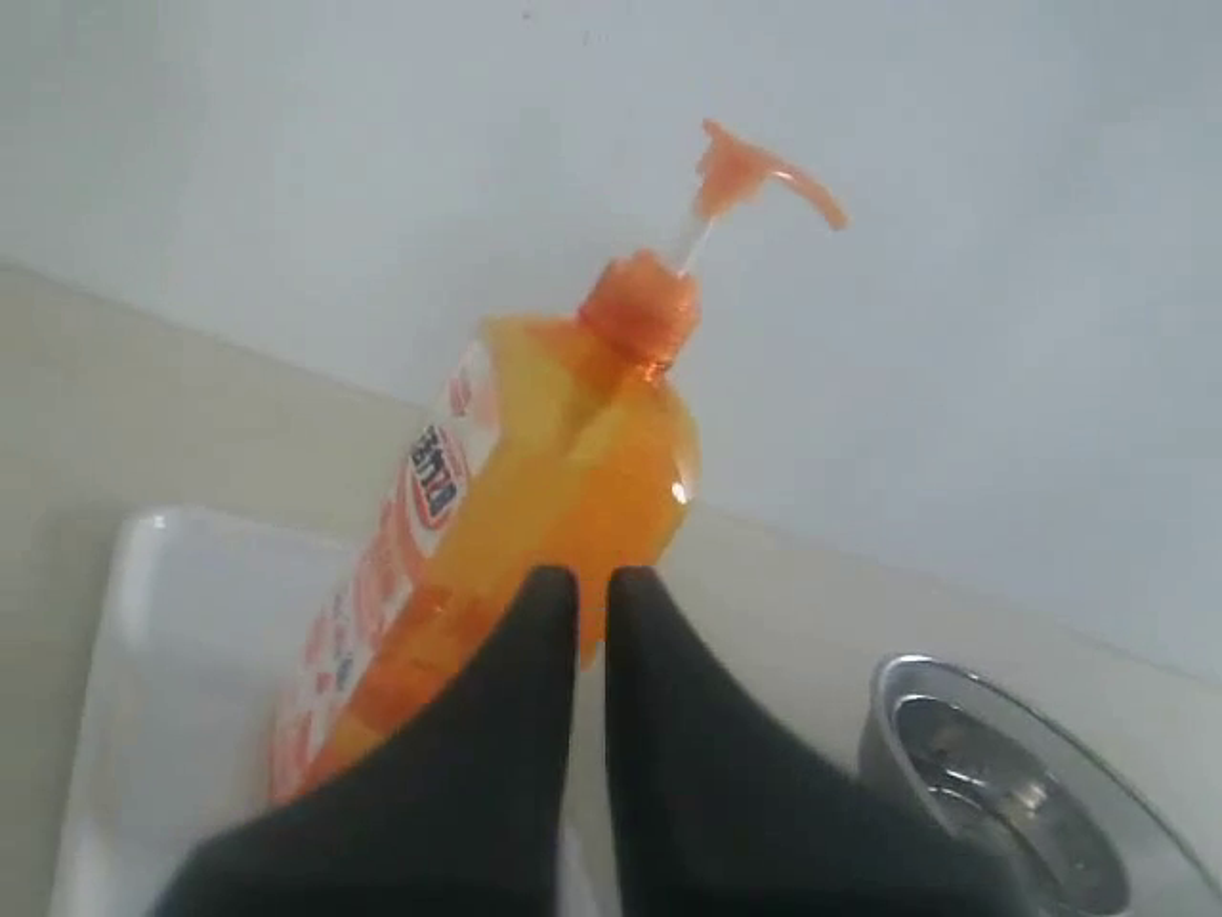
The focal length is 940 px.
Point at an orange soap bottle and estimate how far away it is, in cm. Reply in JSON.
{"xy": [516, 514], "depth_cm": 29.9}
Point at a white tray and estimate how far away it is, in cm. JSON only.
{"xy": [165, 612], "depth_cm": 41.8}
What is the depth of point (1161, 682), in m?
0.993
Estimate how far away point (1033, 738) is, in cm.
58.7
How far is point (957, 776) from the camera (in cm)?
55.1
